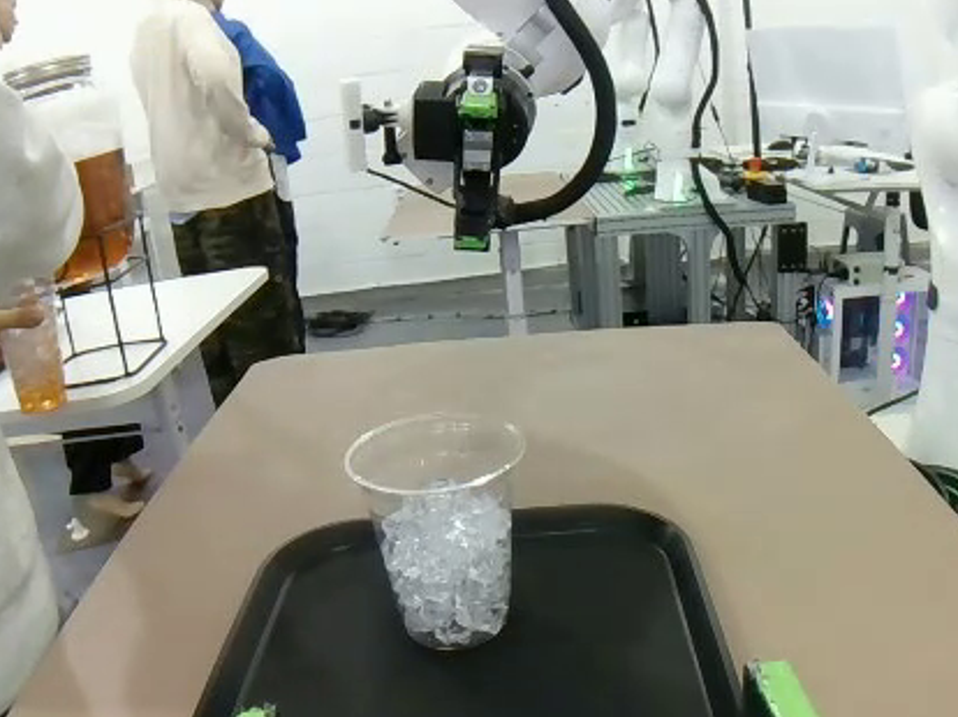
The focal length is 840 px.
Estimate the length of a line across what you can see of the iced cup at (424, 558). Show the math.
True size ≈ 12.4 cm
Endpoints: (416, 642), (439, 414)
Size in the image = √((439 − 416)² + (642 − 414)²) = 229 px
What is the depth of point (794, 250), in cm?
232.7
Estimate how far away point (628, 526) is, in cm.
53.0
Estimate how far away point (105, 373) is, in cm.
90.8
